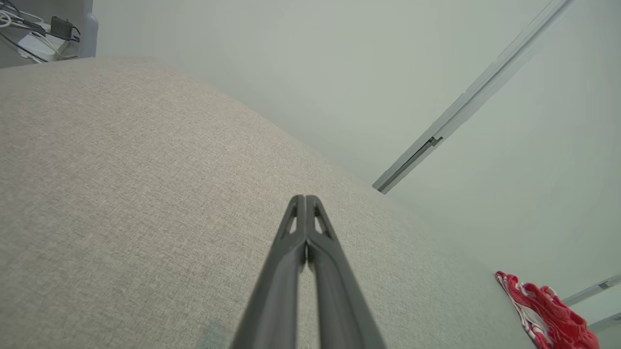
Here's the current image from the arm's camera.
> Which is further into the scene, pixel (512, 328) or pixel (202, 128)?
That would be pixel (512, 328).
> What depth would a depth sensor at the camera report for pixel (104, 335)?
Maybe 122 millimetres.
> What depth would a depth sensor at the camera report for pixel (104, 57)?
Close to 307 millimetres.
